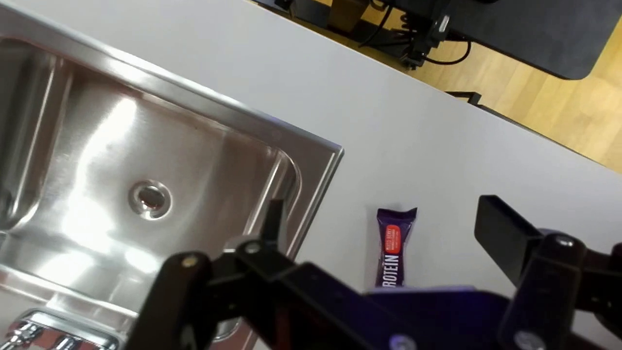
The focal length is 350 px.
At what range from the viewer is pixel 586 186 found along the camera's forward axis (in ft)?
1.504

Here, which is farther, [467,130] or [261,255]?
[467,130]

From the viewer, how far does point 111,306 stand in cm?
51.6

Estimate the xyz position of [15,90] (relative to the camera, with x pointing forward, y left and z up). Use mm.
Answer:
(493, 416, 112)

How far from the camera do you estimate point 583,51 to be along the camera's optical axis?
442 mm

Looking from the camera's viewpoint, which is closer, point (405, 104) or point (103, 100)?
point (405, 104)

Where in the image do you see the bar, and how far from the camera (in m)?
[391, 243], 0.451 m

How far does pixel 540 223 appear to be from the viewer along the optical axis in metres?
0.469

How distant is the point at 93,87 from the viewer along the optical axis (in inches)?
21.08

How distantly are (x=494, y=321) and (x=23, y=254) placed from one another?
2.162ft

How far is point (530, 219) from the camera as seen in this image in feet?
1.533

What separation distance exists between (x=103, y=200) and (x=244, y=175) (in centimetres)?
23.8

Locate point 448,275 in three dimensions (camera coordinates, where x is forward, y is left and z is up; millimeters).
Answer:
(484, -183, -142)

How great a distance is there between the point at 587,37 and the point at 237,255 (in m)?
0.524

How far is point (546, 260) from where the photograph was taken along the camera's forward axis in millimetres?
98

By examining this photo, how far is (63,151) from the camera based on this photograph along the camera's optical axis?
0.555m

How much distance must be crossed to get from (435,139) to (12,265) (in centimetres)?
61.2

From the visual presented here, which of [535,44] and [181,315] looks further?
[535,44]
